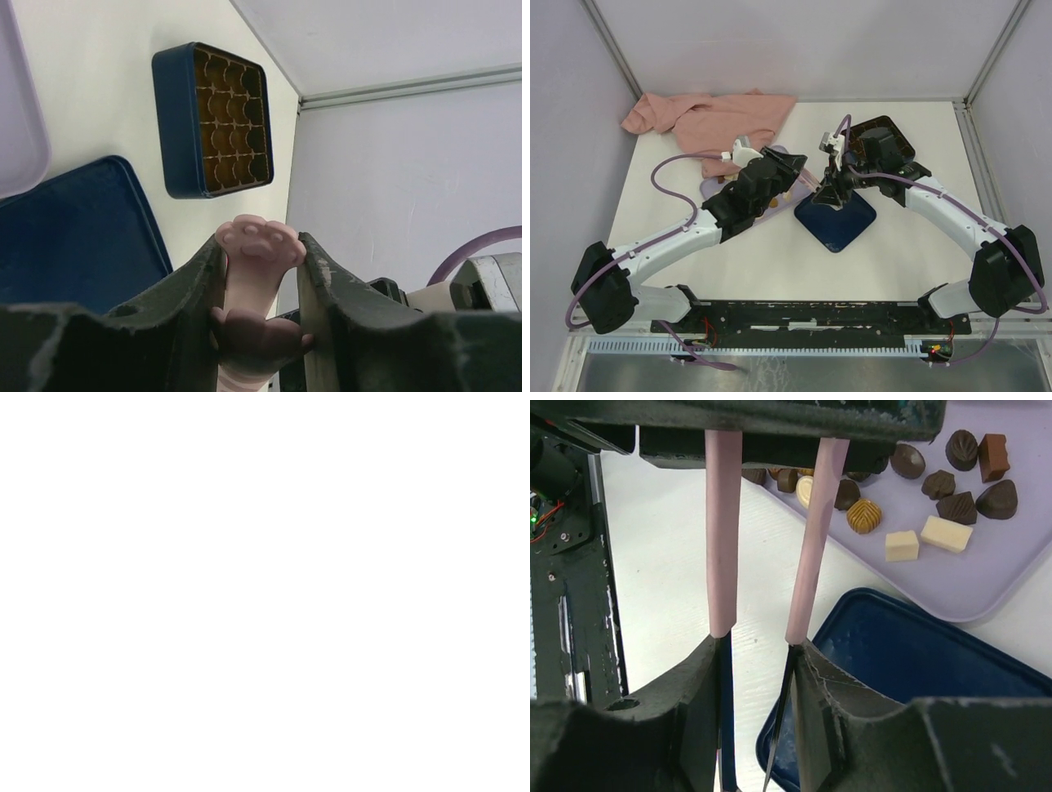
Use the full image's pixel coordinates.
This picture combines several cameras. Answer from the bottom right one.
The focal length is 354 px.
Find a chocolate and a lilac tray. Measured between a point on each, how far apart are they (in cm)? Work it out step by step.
Chocolate: pixel (937, 486), depth ≈ 30.7 cm
Lilac tray: pixel (1044, 524), depth ≈ 28.8 cm
Offset in the image plane ≈ 8.6 cm
Depth offset = 30.7 − 28.8 = 1.9 cm
Straight-line distance = √(offset in the image plane² + depth offset²) = √(8.6² + 1.9²) = 8.8 cm
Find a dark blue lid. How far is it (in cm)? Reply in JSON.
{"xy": [946, 660], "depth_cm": 28.7}
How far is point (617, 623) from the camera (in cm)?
40.2
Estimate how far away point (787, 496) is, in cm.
36.6
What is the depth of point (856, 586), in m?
0.33
